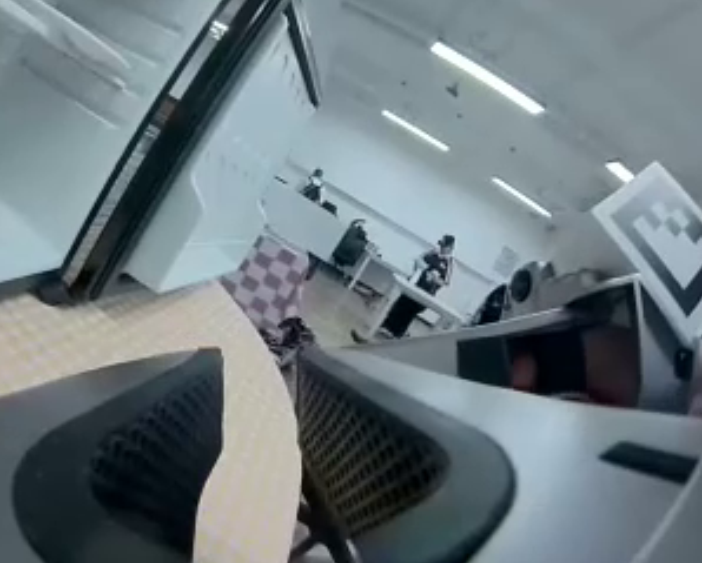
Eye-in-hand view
Identify whichever of point (561, 53) and point (15, 319) lies farther from the camera. Answer: Point (561, 53)
Please tell me the depth of point (519, 201) as seen from the camera. Answer: About 5.67 m
What's the depth of point (215, 5) in this frame? Answer: About 0.28 m
From this vantage point, how far off is point (375, 194)? Answer: About 5.33 m
i need the depth for point (323, 20) Answer: About 3.08 m
